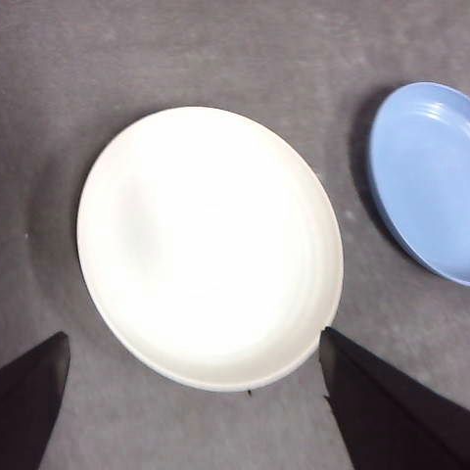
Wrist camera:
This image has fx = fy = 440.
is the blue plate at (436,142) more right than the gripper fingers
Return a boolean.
True

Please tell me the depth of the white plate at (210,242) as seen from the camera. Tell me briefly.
333 millimetres from the camera.

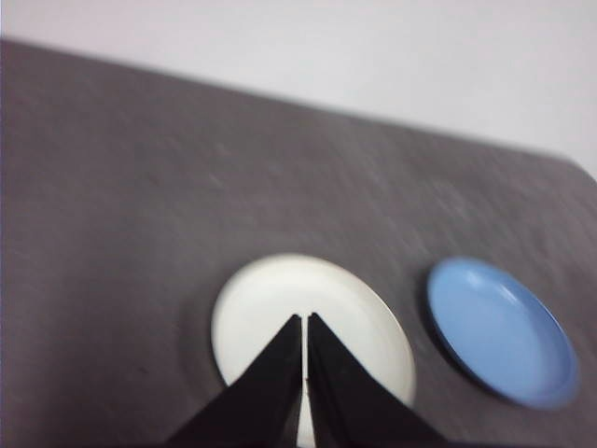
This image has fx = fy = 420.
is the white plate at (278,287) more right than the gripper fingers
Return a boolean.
False

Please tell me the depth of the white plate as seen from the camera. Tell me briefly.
448 millimetres from the camera.

